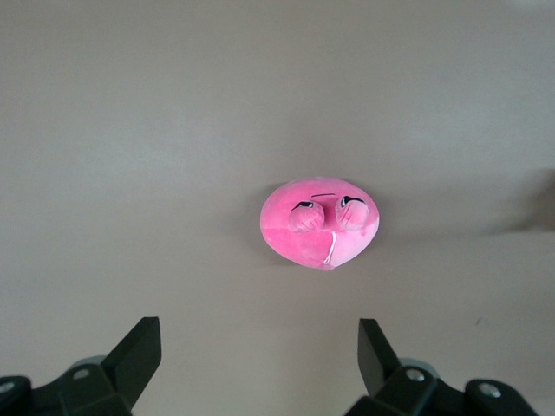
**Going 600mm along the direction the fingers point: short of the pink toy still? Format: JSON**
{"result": false}

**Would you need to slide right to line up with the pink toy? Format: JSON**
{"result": true}

